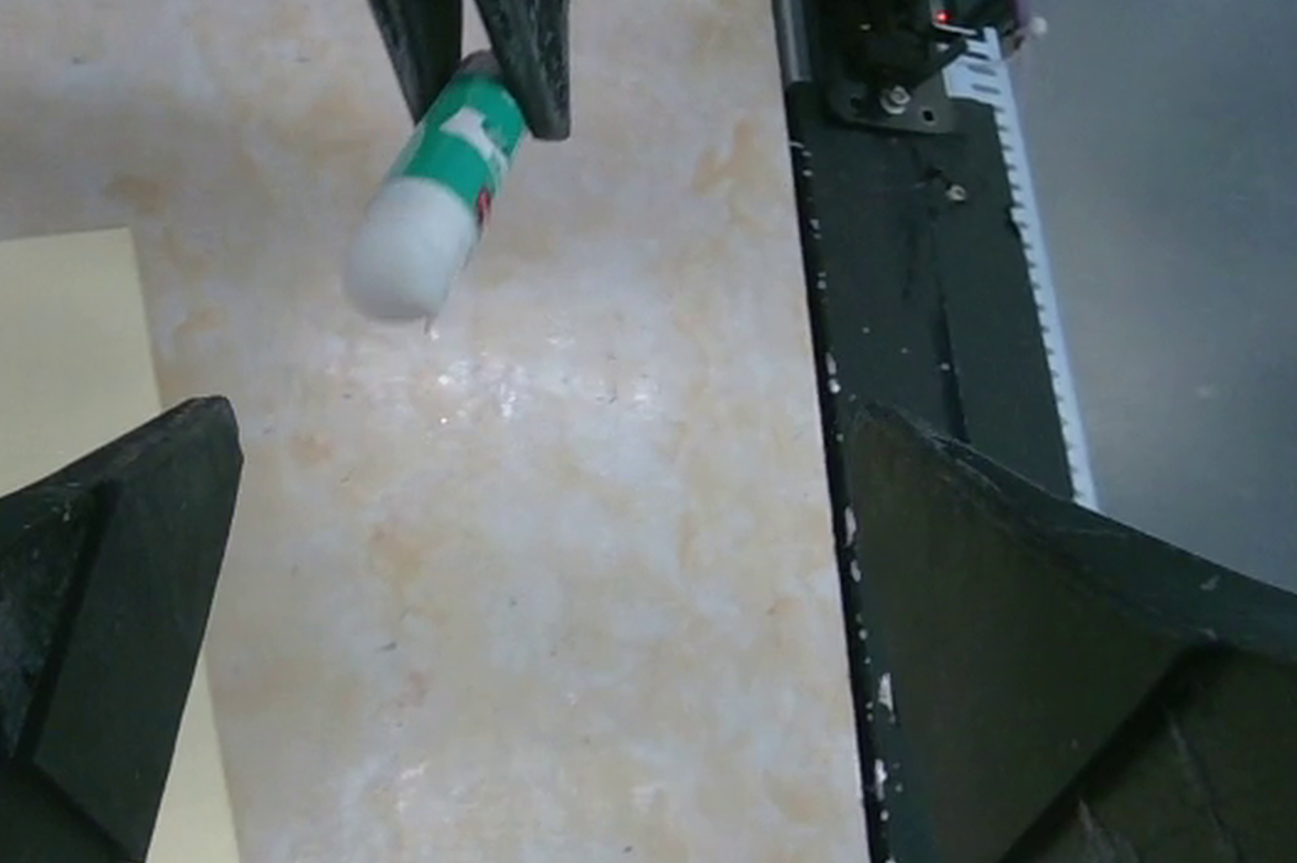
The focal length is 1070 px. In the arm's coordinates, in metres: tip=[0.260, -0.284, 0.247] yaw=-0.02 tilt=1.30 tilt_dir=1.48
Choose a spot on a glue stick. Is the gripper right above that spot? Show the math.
Glue stick: pixel (420, 228)
Spot straight below the gripper: (352, 628)
Gap right in the picture ≈ -0.016 m, ignoring height (the point only appears right of the landing spot because of the viewpoint)
Gap up in the picture ≈ 0.035 m
Picture right, in the arm's axes = (cos(yaw), sin(yaw)) = (cos(-0.02), sin(-0.02)) = (1.000, -0.020)
Picture up, in the arm's axes = (-sin(yaw), cos(yaw)) = (0.020, 1.000)
Move = gap right × picture right + gap up × picture up = -0.016 × (1.000, -0.020) + 0.035 × (0.020, 1.000) = (-0.015, 0.035) m
Target = tip + move = (0.260, -0.284) + (-0.015, 0.035) = (0.245, -0.249) m
Distance to move = √((-0.015)² + 0.035²) = 0.038 m
Lined up (within 0.02 m)? 0.038 ≥ 0.02, so no
